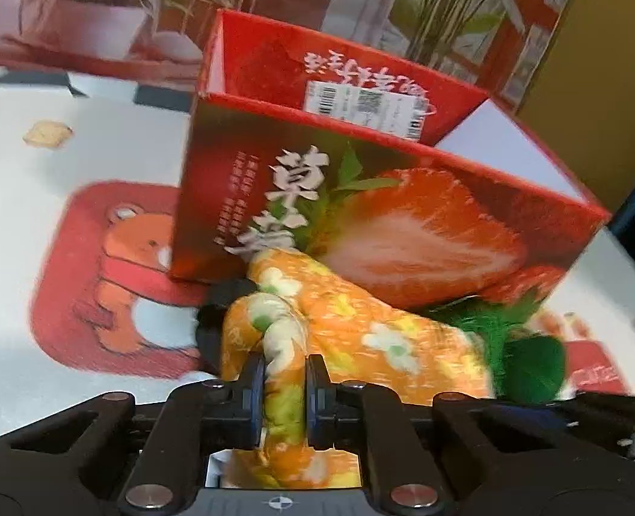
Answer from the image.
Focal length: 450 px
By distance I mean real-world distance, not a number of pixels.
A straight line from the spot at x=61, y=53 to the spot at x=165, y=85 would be 176 millimetres long.
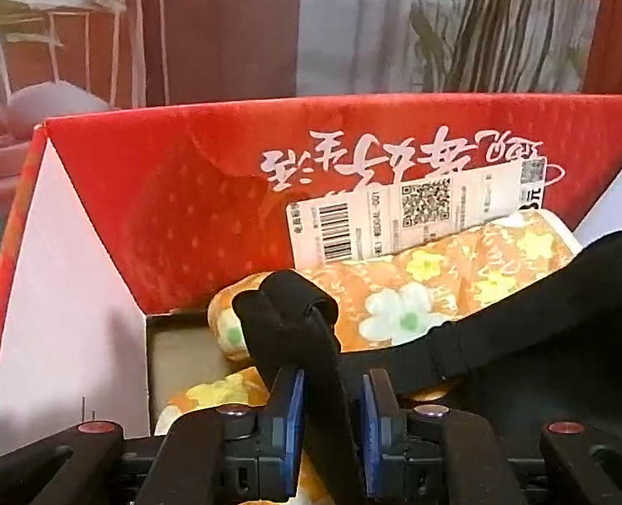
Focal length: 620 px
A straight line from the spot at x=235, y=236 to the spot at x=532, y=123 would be 145 millimetres long.
